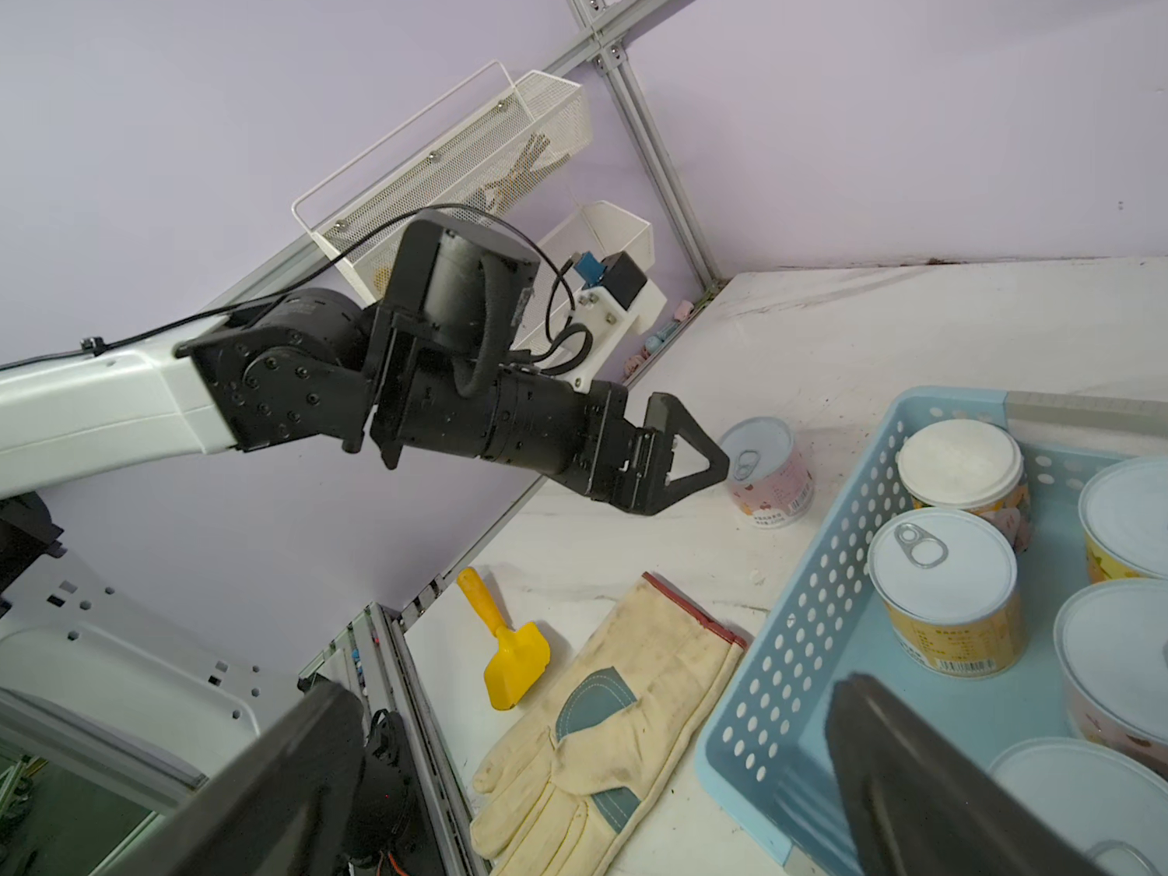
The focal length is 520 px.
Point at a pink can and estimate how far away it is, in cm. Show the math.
Location: (770, 484)
Edges: (728, 490), (801, 456)
Size in pixels = sqrt((801 - 728)**2 + (490 - 456)**2) = 81 px
Actual size ~ 6.8 cm
Distance = focal length * actual size / size in pixels = 520 * 6.8 / 81 = 43.7 cm
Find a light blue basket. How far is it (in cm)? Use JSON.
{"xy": [827, 630], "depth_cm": 35.3}
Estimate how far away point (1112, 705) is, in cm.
23.3
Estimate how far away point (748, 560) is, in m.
0.47
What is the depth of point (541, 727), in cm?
44.4
